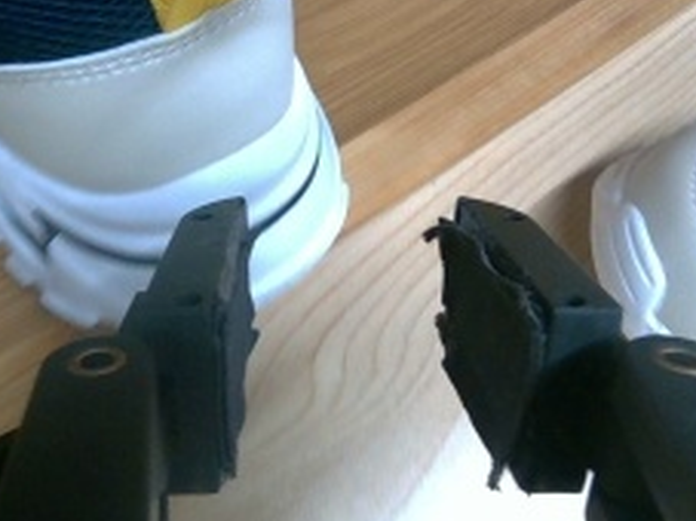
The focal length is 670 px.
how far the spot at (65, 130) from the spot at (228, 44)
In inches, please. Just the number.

1.2

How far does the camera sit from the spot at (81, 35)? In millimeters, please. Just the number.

94

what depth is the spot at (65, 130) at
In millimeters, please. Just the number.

109

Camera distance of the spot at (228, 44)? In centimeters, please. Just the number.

10.8

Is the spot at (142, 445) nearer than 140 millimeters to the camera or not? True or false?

true

